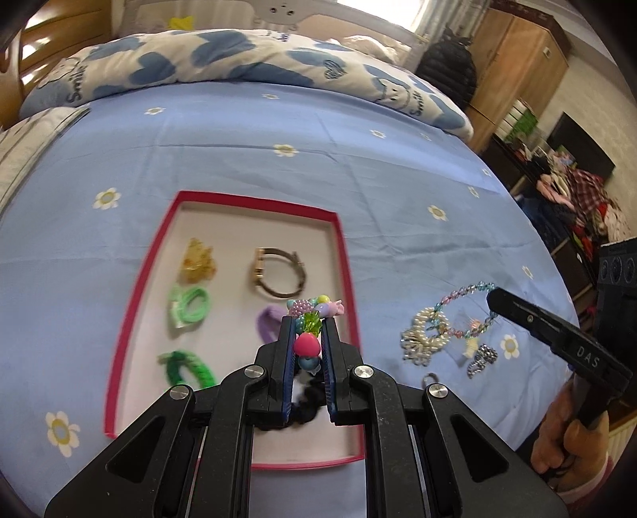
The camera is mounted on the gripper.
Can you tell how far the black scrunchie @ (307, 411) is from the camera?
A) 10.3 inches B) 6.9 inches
B
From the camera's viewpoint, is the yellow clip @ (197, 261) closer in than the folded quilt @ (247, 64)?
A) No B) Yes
B
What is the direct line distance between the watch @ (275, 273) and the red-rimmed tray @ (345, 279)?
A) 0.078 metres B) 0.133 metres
A
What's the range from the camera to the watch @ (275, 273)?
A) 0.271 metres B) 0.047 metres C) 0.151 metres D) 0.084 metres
A
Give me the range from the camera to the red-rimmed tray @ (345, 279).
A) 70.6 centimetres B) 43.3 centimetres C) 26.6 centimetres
C
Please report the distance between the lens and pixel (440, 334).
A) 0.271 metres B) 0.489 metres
A
